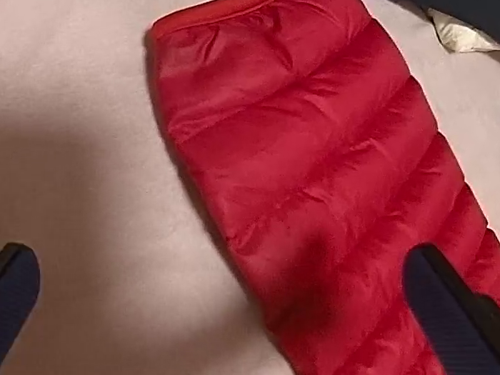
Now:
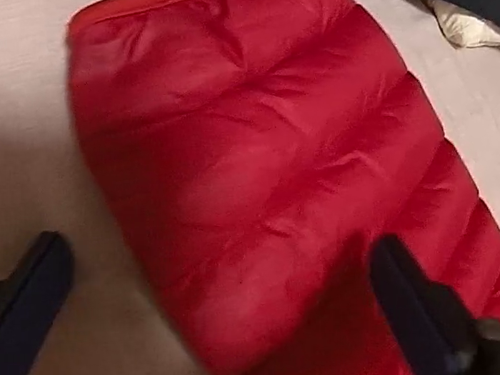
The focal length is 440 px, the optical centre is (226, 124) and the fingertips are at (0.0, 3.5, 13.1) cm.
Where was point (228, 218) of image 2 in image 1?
[279, 185]
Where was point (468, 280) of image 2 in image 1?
[452, 247]
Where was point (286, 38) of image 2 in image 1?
[322, 49]
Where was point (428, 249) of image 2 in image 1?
[423, 220]
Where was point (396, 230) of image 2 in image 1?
[400, 203]
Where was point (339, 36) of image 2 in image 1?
[360, 48]
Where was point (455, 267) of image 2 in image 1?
[443, 236]
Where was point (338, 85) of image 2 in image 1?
[359, 87]
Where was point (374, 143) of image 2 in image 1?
[384, 133]
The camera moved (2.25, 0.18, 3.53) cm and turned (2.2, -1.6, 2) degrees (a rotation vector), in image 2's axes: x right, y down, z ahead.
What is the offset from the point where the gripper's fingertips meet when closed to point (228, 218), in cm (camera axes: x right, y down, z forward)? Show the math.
In image 1: (279, 185)
Lens distortion: small
Without the rotation = (279, 185) rotated by (-2.2, 1.6, -2) degrees = (294, 200)
Parallax in x = 294 - 228 = 66 px
Pixels from centre = 294 - 226 = 68 px
Depth = (focal length * move right - pixels from centre * move ahead) / parallax = (440 * 2.25 - 68 * 3.53) / 66 = (990 - 240.04) / 66 = 749.96 / 66 = 11.4 cm
Right of the camera = (x - centre x) * depth / focal length = (228 - 226) * 11.4 / 440 = 0.1 cm
Down from the camera = (y - centre y) * depth / focal length = (218 - 124) * 11.4 / 440 = 2.4 cm
Offset = (right, down, depth) - fingertips = (0.1, 2.4, 11.4) - (0.0, 3.5, 13.1) = (0.1, -1.1, -1.7) cm
Would the fingertips close on that exact spot? maybe
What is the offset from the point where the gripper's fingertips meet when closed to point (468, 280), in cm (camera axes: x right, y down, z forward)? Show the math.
In image 1: (452, 247)
Lens distortion: too large to triangulate
Depth ≈ 14.5 cm
Right of the camera ≈ 9.4 cm
Down from the camera ≈ 6.1 cm
Offset = (right, down, depth) - fingertips = (9.4, 6.1, 14.5) - (0.0, 3.5, 13.1) = (9.4, 2.6, 1.4) cm
Would the fingertips close on that exact spot? no
